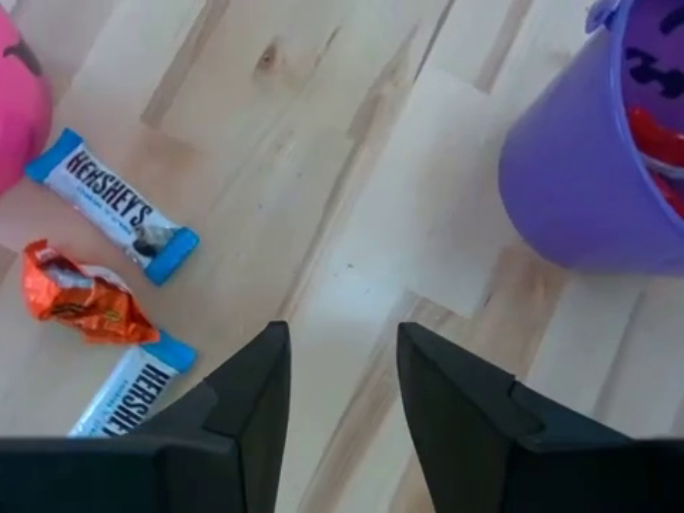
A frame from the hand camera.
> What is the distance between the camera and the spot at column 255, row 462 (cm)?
6.6
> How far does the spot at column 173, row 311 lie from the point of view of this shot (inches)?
9.6
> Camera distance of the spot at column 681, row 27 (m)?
0.240
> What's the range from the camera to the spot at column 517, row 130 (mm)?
265
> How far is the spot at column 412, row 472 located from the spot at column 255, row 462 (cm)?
21.3
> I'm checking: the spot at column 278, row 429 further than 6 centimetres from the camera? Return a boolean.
True
